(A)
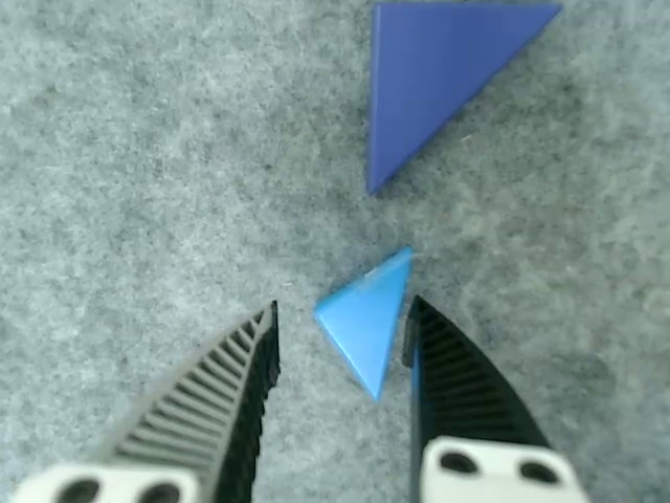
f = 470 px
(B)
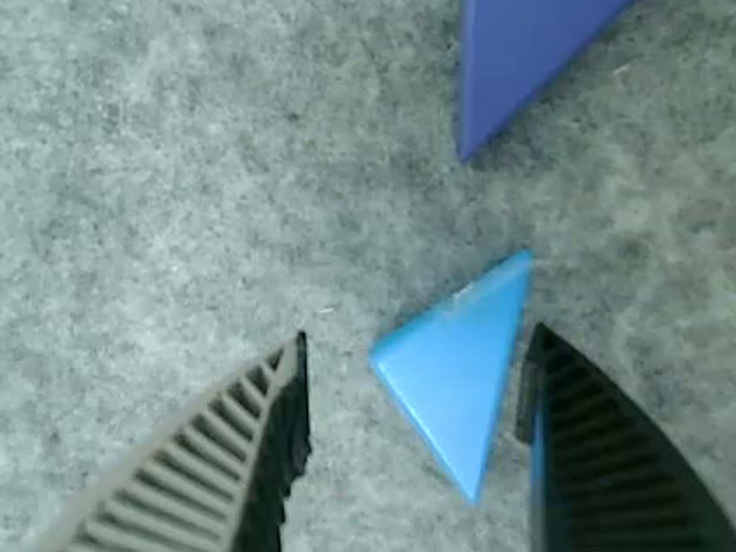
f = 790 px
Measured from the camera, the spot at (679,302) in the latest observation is 14 centimetres away.
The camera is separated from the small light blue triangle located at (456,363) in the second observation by 14 centimetres.
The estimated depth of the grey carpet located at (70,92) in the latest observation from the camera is 14 centimetres.
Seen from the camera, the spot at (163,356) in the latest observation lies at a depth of 15 centimetres.
